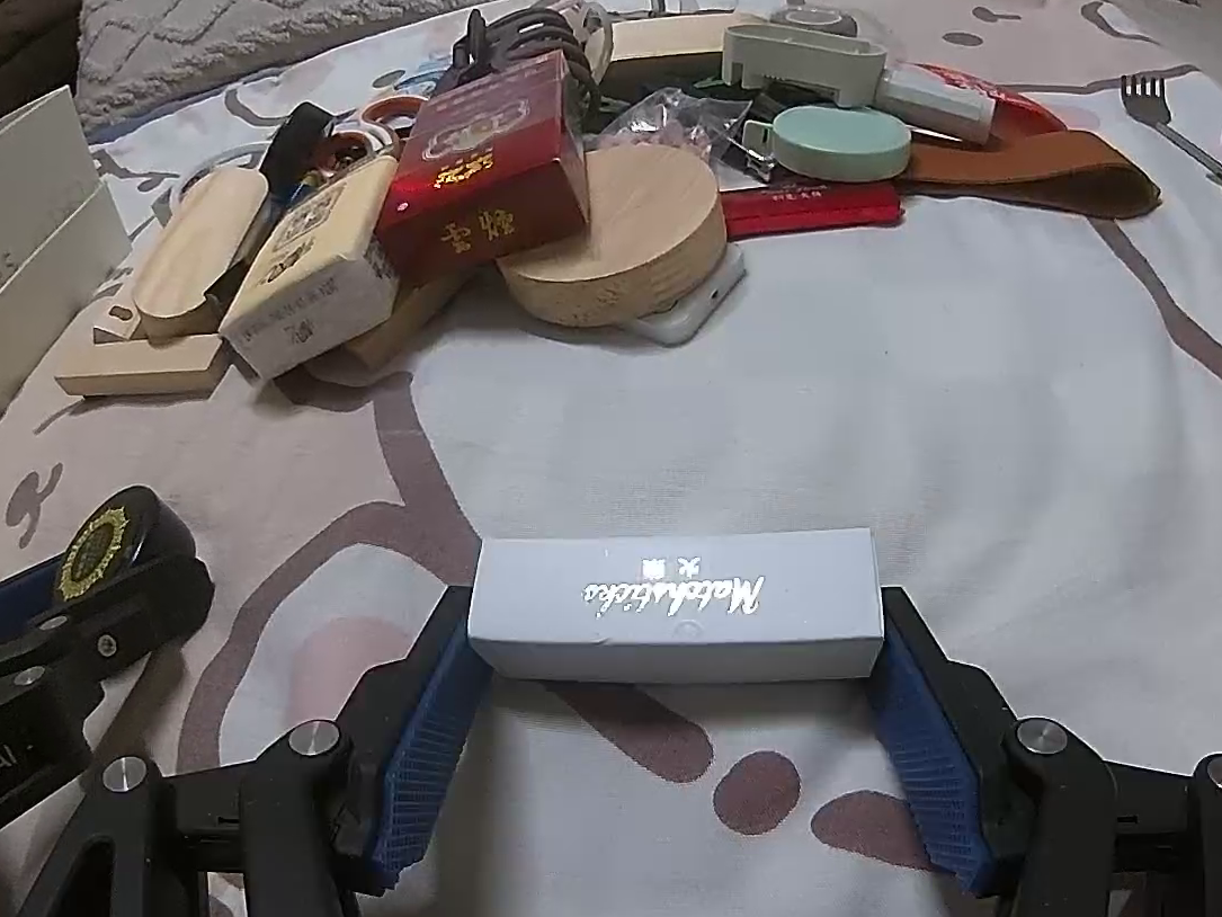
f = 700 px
(1) Relative to the mint-green compact, is the camera's pointing error a leftward one?
Solution: yes
(2) On which side should I place a label so it stays clear of the mint-green compact, right or left?
Solution: left
